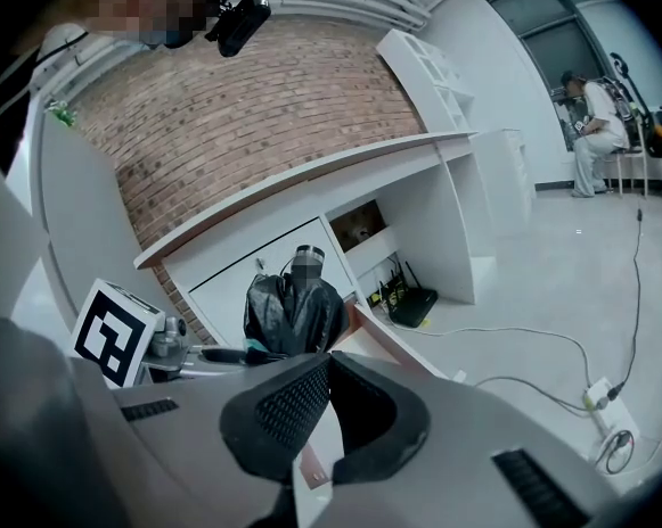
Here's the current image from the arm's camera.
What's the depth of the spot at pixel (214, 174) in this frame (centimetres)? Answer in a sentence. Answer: The spot at pixel (214, 174) appears at a camera distance of 70.2cm.
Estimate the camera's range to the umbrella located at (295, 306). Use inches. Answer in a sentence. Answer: The depth of the umbrella located at (295, 306) is 6.3in.
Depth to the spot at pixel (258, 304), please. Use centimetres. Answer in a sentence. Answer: The spot at pixel (258, 304) appears at a camera distance of 14.8cm.
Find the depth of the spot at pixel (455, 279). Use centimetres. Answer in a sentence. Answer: The spot at pixel (455, 279) appears at a camera distance of 69.0cm.
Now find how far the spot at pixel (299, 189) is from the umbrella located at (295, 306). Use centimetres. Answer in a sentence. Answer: The spot at pixel (299, 189) lies at a distance from the umbrella located at (295, 306) of about 25.4cm.
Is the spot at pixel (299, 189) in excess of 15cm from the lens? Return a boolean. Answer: true
